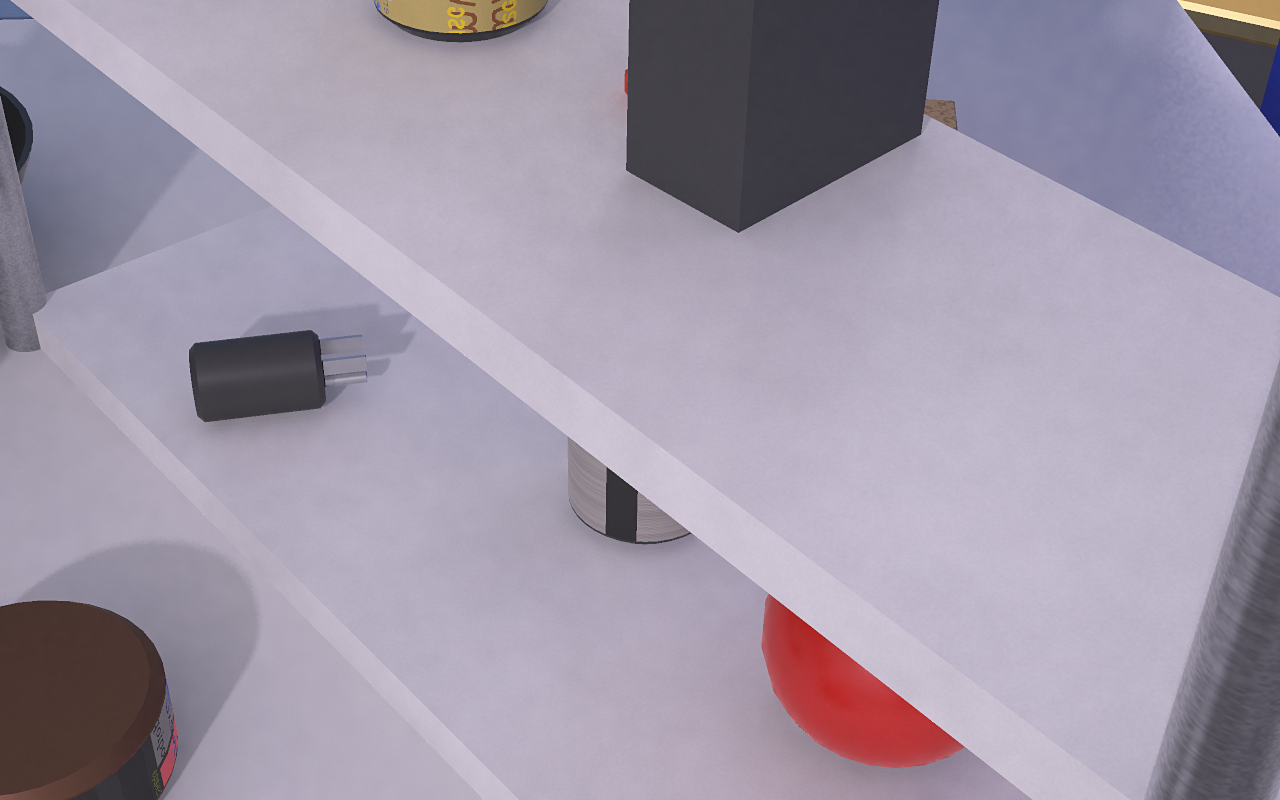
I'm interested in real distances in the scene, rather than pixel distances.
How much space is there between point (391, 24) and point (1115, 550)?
0.283m

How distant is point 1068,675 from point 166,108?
31.5cm

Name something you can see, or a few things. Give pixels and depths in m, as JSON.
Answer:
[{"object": "charger", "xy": [270, 373], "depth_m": 0.635}]

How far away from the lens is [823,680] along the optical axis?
494 millimetres

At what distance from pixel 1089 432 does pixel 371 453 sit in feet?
1.046

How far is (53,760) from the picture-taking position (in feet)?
1.646

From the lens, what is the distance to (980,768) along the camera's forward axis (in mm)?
529

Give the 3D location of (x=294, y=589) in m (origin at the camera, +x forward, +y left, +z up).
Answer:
(0.593, 0.116, -0.064)

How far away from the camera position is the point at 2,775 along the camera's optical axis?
497 mm

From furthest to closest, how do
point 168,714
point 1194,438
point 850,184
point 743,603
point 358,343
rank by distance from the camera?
point 358,343 > point 743,603 > point 168,714 > point 850,184 > point 1194,438

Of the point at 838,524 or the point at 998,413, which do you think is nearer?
the point at 838,524

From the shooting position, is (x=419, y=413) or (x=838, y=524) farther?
(x=419, y=413)

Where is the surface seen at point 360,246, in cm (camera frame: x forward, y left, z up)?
(45.1, 7.1, 3.9)

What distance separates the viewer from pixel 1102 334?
414mm

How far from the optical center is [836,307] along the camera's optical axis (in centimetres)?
42.0

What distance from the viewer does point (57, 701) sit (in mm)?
519

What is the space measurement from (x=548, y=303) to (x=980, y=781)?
0.696ft

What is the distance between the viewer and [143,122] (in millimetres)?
854
